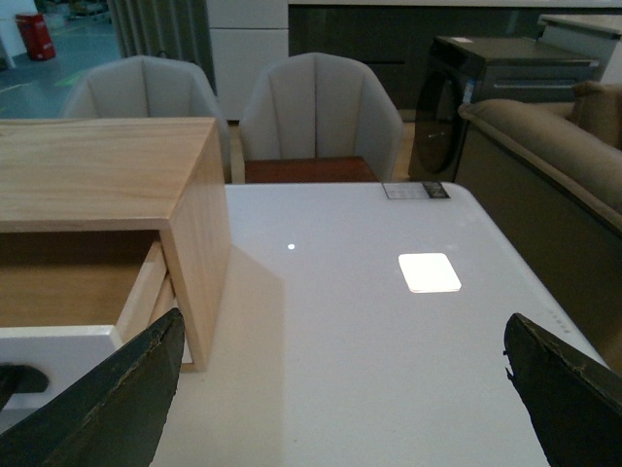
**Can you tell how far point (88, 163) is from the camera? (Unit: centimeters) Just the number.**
41.2

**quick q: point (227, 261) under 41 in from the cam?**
yes

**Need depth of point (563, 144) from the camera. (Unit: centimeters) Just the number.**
120.4

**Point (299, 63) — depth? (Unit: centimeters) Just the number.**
118.6

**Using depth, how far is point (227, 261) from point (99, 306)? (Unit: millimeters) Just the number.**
279

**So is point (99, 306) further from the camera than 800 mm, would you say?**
no

